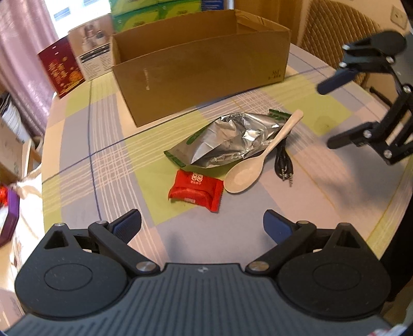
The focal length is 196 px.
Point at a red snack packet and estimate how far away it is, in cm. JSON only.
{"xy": [196, 192], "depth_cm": 22.5}
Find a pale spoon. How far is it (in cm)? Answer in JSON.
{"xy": [254, 161], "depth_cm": 25.6}
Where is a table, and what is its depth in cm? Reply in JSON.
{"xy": [78, 160], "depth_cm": 29.5}
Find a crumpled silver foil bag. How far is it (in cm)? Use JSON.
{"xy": [227, 142], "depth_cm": 24.5}
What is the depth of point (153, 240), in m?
0.216
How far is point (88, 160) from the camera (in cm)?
29.3
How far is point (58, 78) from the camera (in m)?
0.377
